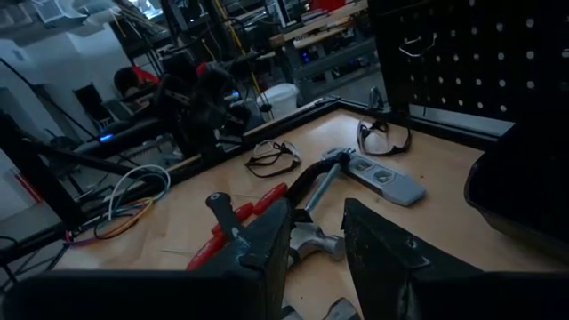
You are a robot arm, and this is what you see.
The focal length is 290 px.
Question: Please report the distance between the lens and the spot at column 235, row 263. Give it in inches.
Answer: Estimated at 2.4 in.

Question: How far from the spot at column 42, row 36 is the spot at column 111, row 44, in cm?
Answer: It comes to 105.6 cm.

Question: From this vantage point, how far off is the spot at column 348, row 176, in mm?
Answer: Its depth is about 458 mm.

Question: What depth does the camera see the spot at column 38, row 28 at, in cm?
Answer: Close to 484.3 cm.

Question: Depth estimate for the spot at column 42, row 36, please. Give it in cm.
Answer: 487.5 cm from the camera.

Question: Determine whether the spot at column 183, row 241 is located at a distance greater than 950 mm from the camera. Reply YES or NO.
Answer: NO

